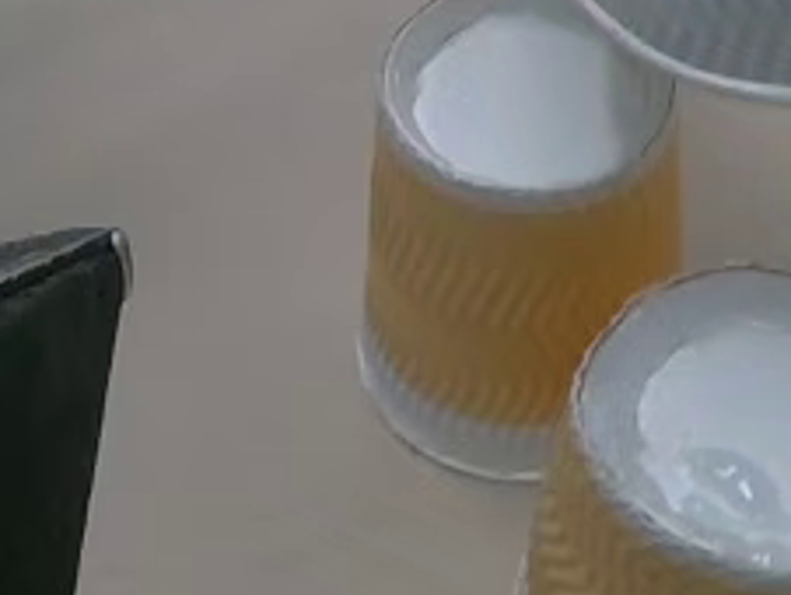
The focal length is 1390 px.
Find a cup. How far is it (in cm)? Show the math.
Pixel: (523, 159)
Edges: (372, 216), (676, 236)
Apparent size = √((676 − 372)² + (236 − 216)²) = 305 px
Real size ≈ 5.5 cm
Depth = focal length × real size / apparent size = 1390 × 5.5 / 305 = 25.1 cm
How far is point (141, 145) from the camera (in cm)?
33.8
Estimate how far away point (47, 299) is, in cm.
8.2
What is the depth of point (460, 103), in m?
0.239
